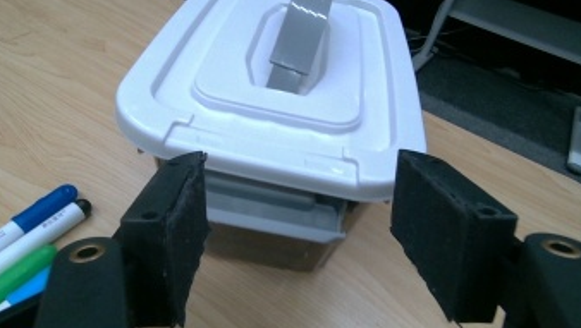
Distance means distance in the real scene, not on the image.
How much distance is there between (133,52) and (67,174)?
202mm

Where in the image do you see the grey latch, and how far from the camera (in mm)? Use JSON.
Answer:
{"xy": [275, 210], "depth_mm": 221}

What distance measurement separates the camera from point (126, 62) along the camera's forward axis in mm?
430

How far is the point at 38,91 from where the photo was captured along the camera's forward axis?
36.8cm

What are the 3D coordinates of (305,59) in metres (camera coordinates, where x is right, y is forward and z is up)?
(0.008, 0.219, 0.062)

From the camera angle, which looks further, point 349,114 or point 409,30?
point 409,30

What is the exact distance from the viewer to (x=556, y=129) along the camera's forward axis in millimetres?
1696

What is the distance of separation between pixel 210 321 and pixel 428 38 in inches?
74.55

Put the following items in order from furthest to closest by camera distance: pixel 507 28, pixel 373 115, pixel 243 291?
pixel 507 28
pixel 243 291
pixel 373 115

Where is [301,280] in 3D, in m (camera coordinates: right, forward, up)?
(0.008, 0.280, -0.086)

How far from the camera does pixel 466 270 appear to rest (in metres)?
0.073

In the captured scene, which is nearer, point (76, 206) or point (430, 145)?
point (76, 206)

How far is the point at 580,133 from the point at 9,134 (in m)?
1.995

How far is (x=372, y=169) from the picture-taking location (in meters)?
0.193

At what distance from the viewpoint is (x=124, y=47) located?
449 millimetres

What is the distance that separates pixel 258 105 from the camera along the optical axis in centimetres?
20.6

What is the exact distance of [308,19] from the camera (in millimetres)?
225

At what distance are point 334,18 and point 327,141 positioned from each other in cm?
15.3
